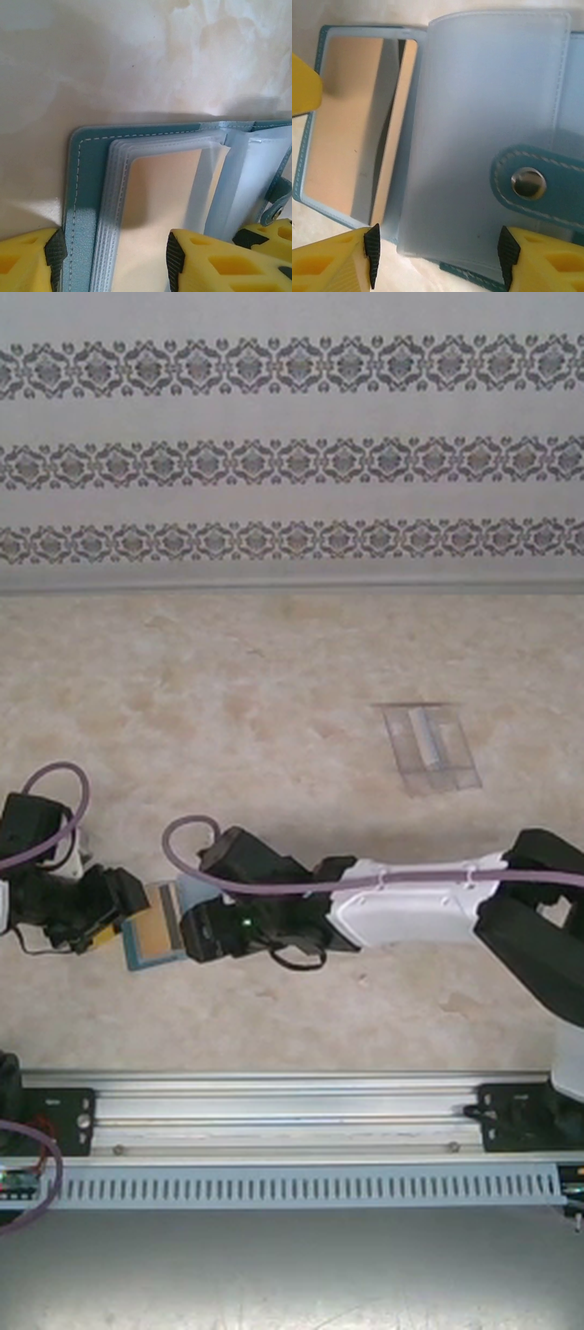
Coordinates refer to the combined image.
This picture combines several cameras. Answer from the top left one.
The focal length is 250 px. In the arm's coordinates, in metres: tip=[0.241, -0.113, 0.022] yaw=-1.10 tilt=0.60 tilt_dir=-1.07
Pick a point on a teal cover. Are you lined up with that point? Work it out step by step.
Teal cover: pixel (83, 185)
Going straight down, the gripper lands at: (114, 239)
Gap right in the image ≈ -0.008 m
Gap up in the image ≈ 0.024 m
Image right, in the arm's axes = (cos(yaw), sin(yaw)) = (cos(-1.10), sin(-1.10)) = (0.454, -0.891)
Image up, in the arm's axes = (-sin(yaw), cos(yaw)) = (0.891, 0.454)
Move = gap right × image right + gap up × image up = -0.008 × (0.454, -0.891) + 0.024 × (0.891, 0.454) = (0.018, 0.018) m
New position = tip + move = (0.241, -0.113) + (0.018, 0.018) = (0.259, -0.095) m
Distance to move = √(0.018² + 0.018²) = 0.025 m
Lined up (within 0.02 m)? 0.025 ≥ 0.02, so no
